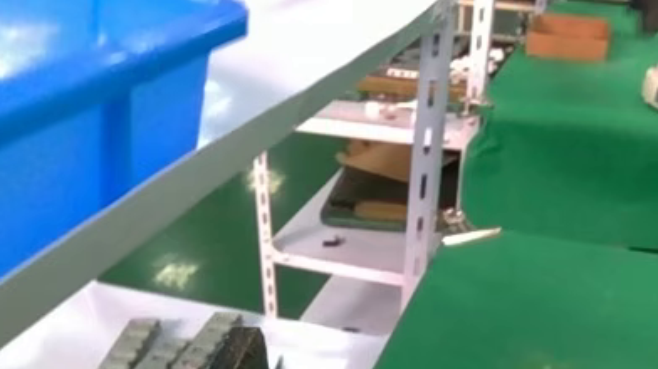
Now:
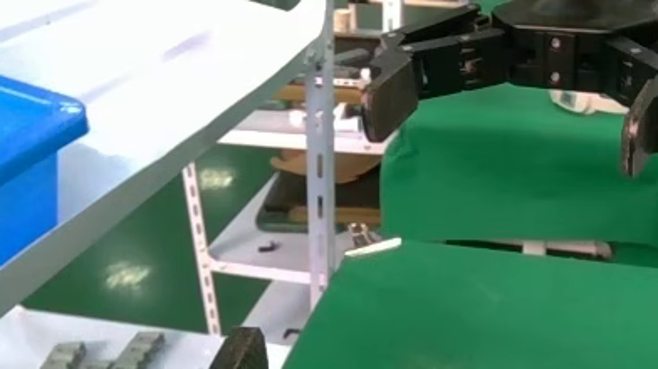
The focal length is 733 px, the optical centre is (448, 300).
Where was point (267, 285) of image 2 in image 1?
[326, 281]
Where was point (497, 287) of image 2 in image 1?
[609, 284]
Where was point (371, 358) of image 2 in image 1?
[479, 350]
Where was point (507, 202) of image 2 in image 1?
[594, 203]
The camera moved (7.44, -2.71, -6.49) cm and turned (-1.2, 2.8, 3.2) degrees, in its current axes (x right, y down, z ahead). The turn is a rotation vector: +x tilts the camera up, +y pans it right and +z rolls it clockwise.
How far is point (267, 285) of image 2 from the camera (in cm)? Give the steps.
In image 1: (326, 281)
Lens distortion: small
Without the rotation = (326, 281) rotated by (1.2, -2.8, -3.2) degrees = (287, 273)
Parallax in x = 287 − 267 = 20 px
Pixels from centre = 287 − 448 = -161 px
Depth = (focal length × move right − pixels from centre × move ahead) ÷ parallax = (733 × 7.44 − (-161) × (-6.49)) ÷ 20 = (5453.52 − 1044.89) ÷ 20 = 4408.63 ÷ 20 = 220.4 cm
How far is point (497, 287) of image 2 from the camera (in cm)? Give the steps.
In image 1: (609, 284)
Lens distortion: small
Without the rotation = (609, 284) rotated by (1.2, -2.8, -3.2) degrees = (570, 261)
Parallax in x = 570 − 497 = 73 px
Pixels from centre = 570 − 448 = 122 px
Depth = (focal length × move right − pixels from centre × move ahead) ÷ parallax = (733 × 7.44 − 122 × (-6.49)) ÷ 73 = (5453.52 − (-791.78)) ÷ 73 = 6245.3 ÷ 73 = 85.6 cm
